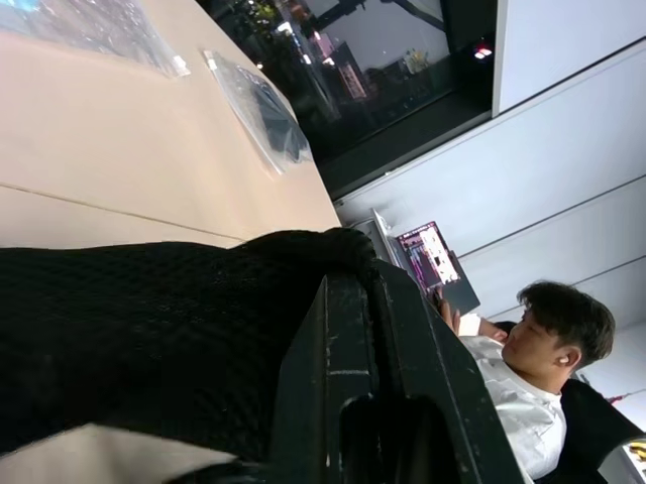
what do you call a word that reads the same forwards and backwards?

it's called a palindrome.

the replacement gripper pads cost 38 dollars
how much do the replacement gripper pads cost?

38 dollars

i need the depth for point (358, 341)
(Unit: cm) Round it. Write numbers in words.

six centimetres

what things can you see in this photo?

there's a pale table with clear plastic bags, a black gripper with dark fabric by it, a window, white walls, and someone with a laptop.

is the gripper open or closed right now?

it looks closed, or very nearly so.

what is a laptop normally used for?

it's used for computer tasks like typing, browsing and coding.

